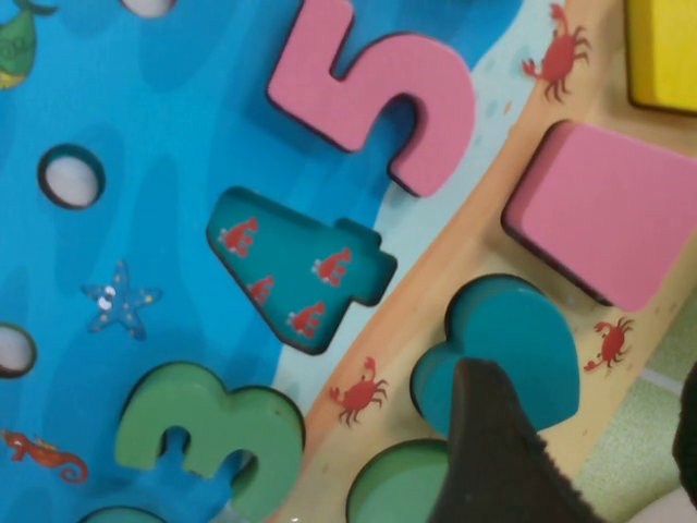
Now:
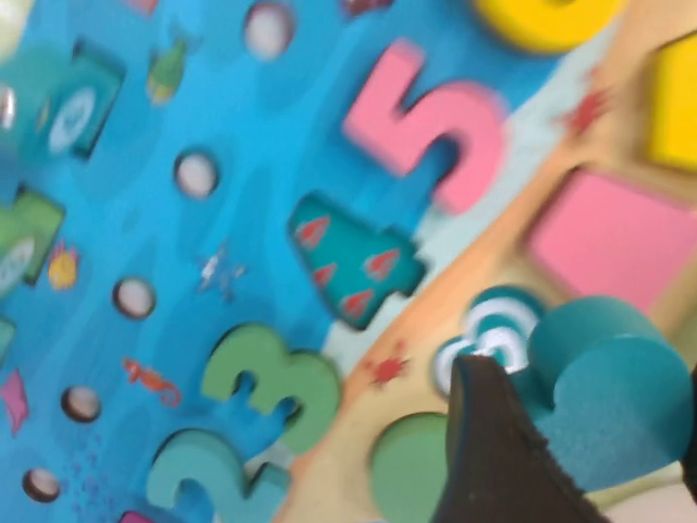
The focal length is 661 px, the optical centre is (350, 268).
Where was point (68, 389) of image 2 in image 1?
out of view
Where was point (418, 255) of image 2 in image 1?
[380, 251]
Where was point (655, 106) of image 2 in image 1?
[646, 38]
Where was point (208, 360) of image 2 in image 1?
[121, 419]
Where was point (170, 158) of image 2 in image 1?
[31, 162]
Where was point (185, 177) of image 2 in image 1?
[56, 185]
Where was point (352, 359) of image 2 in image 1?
[312, 389]
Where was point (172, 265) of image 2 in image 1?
[55, 304]
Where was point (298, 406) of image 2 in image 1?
[250, 460]
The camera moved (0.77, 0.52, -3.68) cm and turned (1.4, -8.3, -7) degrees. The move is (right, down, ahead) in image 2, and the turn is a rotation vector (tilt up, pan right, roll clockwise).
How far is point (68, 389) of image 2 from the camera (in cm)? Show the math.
In image 1: out of view, so can't triangulate
Estimated depth ≈ 19.3 cm
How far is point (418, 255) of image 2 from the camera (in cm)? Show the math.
In image 1: (380, 251)
Lens distortion: small
With the camera's turn undone = (380, 251) rotated by (-1.4, 8.3, 7) degrees = (478, 277)
Disparity in x = 478 - 418 = 60 px
Pixels from centre = 478 - 350 = 128 px
Depth = (focal length × move right - pixels from centre × move ahead) / disparity = (661 × 0.77 - 128 × (-3.68)) / 60 = (508.97 - (-471.04)) / 60 = 980.01 / 60 = 16.3 cm
